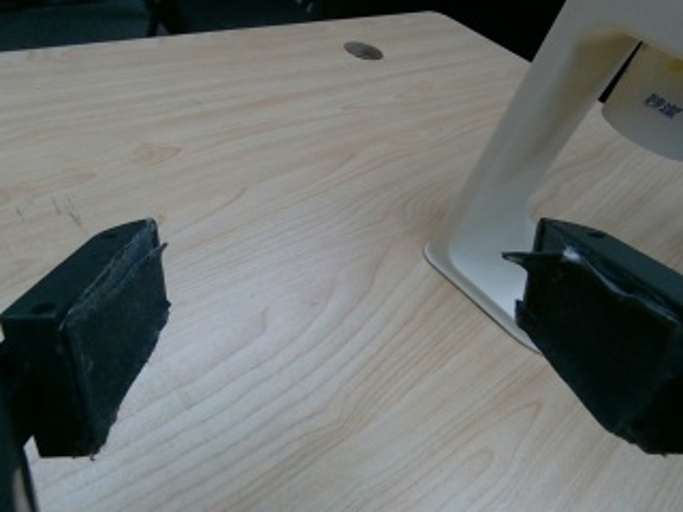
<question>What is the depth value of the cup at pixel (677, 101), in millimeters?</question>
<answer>217 mm</answer>
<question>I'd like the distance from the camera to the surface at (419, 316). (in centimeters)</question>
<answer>29.4 cm</answer>
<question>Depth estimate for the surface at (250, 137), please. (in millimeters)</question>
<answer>382 mm</answer>
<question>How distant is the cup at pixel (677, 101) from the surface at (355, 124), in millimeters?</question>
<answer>267 mm</answer>
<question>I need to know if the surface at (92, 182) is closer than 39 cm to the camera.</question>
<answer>yes</answer>
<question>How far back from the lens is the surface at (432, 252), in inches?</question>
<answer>13.0 in</answer>
